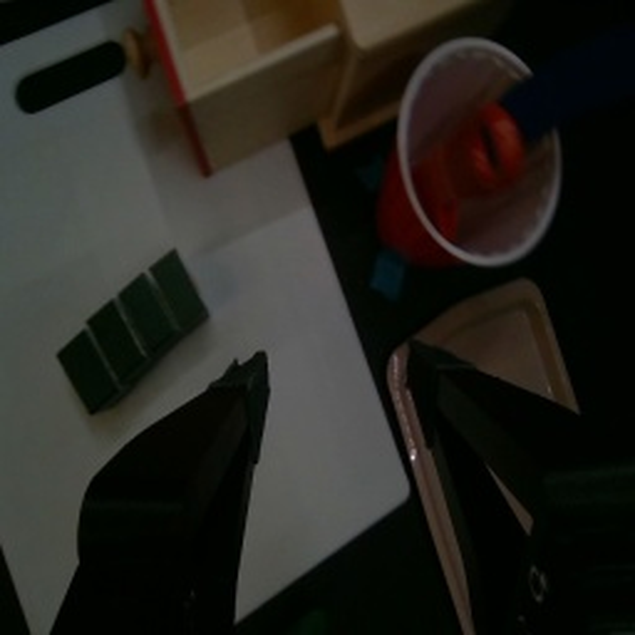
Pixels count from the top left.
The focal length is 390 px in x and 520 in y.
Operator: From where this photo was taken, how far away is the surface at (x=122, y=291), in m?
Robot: About 0.254m
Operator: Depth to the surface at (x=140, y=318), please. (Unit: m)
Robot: About 0.255m
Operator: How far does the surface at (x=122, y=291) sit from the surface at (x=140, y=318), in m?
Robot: About 0.018m
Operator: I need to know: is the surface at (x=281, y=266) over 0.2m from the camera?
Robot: Yep
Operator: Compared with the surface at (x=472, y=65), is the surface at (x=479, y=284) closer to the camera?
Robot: Nope
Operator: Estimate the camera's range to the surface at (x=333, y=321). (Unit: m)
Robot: About 0.312m
